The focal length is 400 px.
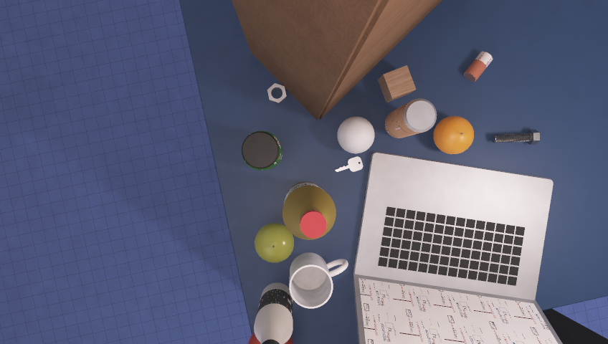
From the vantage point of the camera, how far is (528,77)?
762 millimetres

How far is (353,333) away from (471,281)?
9.51 inches

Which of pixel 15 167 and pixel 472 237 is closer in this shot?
pixel 472 237

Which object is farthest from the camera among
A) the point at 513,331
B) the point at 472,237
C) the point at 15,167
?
the point at 15,167

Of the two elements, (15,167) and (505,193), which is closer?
(505,193)

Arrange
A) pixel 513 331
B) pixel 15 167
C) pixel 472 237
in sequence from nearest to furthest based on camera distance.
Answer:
pixel 513 331, pixel 472 237, pixel 15 167

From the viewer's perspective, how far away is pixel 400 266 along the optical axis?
0.75m

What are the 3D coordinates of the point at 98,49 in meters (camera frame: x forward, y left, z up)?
(1.653, 0.845, 0.506)

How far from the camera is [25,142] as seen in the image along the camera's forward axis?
1649 mm

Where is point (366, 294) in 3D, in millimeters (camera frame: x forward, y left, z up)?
(702, -108, -215)

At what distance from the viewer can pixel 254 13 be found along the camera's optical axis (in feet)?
1.54

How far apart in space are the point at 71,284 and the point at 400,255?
1.50 meters

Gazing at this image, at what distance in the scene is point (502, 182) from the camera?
75.1 centimetres

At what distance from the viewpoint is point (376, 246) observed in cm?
74.6

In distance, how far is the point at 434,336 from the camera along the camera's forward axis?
0.64m

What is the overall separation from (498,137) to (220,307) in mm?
1334

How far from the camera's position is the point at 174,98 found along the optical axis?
65.49 inches

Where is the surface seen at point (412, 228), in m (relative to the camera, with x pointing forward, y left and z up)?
(0.747, -0.202, -0.106)

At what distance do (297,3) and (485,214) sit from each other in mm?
592

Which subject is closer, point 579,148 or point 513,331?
point 513,331

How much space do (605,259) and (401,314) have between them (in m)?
0.43

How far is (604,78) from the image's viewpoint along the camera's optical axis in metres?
0.77

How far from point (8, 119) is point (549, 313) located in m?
2.14
